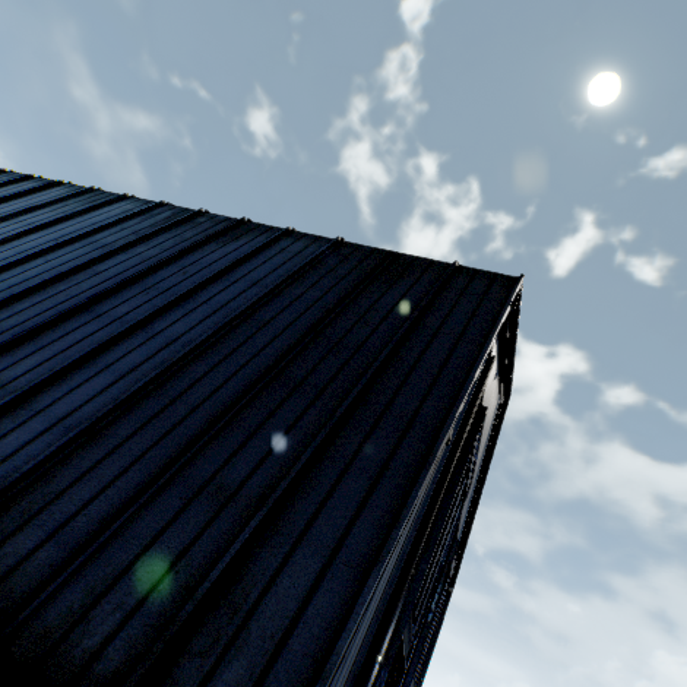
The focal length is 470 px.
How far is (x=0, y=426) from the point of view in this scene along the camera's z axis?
6498 millimetres

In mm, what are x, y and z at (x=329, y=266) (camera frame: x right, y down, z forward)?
(-293, -1684, 10459)

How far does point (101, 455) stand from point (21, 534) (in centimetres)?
121

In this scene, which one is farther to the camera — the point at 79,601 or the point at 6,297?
the point at 6,297

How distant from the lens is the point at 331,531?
16.7ft

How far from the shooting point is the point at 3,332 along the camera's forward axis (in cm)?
841

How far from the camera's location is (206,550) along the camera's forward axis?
16.2ft

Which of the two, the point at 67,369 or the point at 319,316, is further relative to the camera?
the point at 319,316

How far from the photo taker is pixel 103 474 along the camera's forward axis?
578 centimetres

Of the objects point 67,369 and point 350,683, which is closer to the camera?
point 350,683

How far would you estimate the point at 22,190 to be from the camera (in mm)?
14922

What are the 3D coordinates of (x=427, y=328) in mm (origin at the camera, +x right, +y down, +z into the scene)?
(1523, -265, 8412)

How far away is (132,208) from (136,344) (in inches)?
281

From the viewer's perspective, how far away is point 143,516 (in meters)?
5.28

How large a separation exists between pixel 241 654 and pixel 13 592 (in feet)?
7.96

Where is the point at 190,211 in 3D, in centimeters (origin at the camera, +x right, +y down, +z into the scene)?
(-426, -368, 1337)

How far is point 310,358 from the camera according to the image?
769 centimetres

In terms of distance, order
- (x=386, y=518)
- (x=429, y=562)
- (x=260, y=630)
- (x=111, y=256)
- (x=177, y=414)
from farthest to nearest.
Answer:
(x=111, y=256) → (x=429, y=562) → (x=177, y=414) → (x=386, y=518) → (x=260, y=630)

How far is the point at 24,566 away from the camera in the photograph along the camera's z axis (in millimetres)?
4810

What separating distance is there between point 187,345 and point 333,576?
4827mm

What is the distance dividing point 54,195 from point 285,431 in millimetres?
12770

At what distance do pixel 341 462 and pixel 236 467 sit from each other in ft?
4.36

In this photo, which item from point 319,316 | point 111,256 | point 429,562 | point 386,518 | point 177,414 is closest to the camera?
point 386,518
